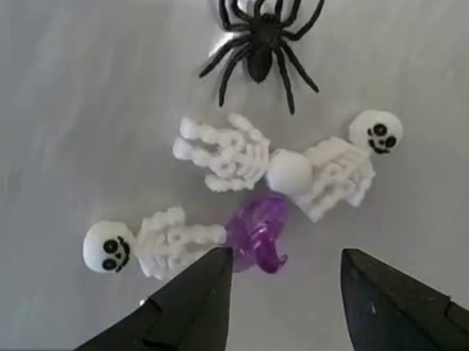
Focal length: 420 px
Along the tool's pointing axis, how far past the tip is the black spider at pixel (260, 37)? 12 mm
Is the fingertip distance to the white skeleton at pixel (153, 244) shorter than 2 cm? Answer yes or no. No
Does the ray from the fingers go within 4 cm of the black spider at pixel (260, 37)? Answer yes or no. No
